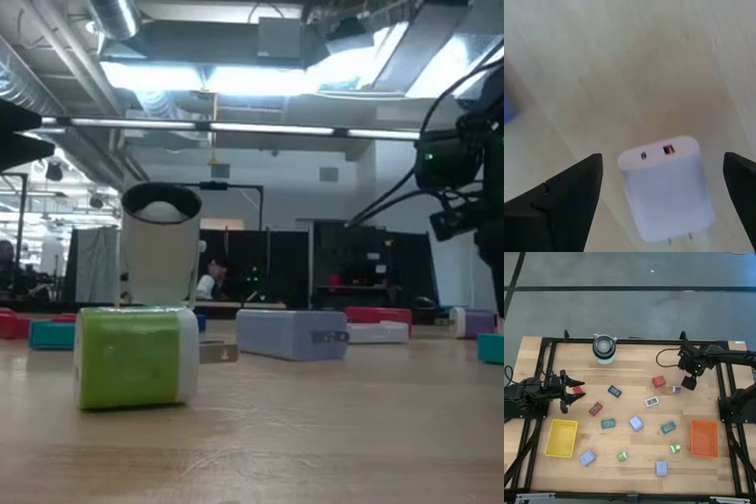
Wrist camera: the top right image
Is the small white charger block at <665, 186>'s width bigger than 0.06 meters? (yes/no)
no
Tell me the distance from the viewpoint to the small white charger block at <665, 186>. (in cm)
10.8 centimeters
